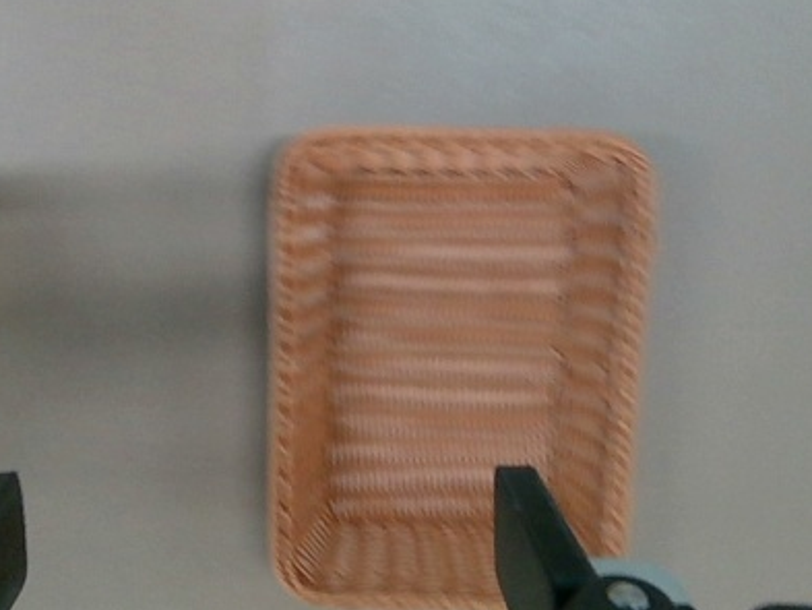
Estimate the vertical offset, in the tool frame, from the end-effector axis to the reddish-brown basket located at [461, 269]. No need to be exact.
Move 45 mm down.
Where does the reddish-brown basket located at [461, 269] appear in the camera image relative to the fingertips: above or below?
In the camera image, the reddish-brown basket located at [461, 269] is above the fingertips.
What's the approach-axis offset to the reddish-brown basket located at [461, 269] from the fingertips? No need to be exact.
Roughly 413 mm ahead of the tips.
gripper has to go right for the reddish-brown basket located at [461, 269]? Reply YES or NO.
YES
